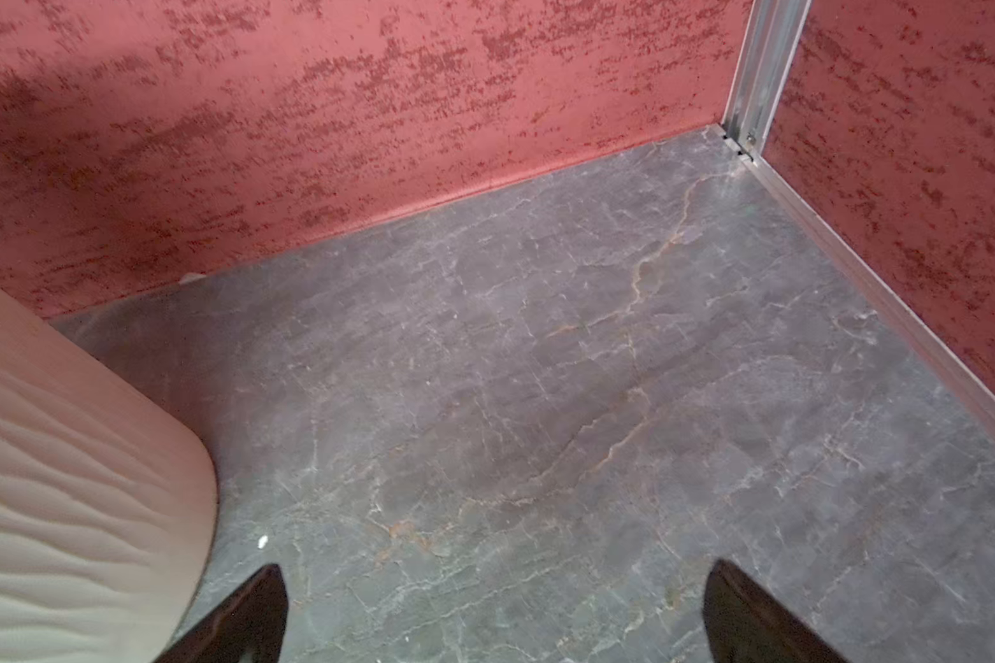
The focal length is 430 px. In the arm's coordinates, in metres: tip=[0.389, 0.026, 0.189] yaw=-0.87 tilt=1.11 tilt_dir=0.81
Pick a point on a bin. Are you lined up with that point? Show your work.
Bin: at (16, 469)
Going straight down, the gripper lands at: (553, 644)
Gap right in the picture ≈ -0.215 m
Gap up in the picture ≈ 0.057 m
Picture right, in the arm's axes = (cos(yaw), sin(yaw)) = (cos(-0.87), sin(-0.87)) = (0.645, -0.764)
Picture up, in the arm's axes = (-sin(yaw), cos(yaw)) = (0.764, 0.645)
Move = gap right · picture right + gap up · picture up = -0.215 · (0.645, -0.764) + 0.057 · (0.764, 0.645) = (-0.095, 0.201) m
Target = tip + move = (0.389, 0.026) + (-0.095, 0.201) = (0.294, 0.227) m
Distance to move = √((-0.095)² + 0.201²) = 0.222 m
Lined up (within 0.02 m)? 0.222 ≥ 0.02, so no
